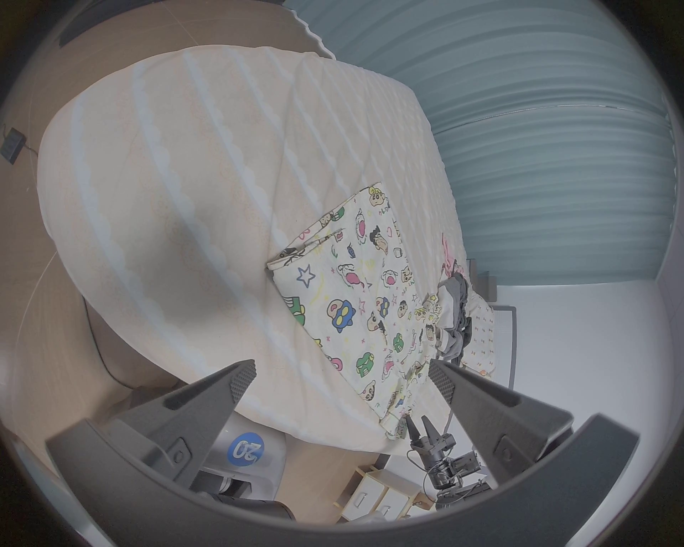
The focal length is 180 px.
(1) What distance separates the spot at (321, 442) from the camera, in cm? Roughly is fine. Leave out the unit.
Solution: 26
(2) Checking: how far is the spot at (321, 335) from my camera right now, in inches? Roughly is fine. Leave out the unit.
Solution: 9
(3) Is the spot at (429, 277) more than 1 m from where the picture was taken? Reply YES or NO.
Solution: NO
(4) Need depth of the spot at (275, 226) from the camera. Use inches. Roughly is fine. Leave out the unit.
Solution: 8
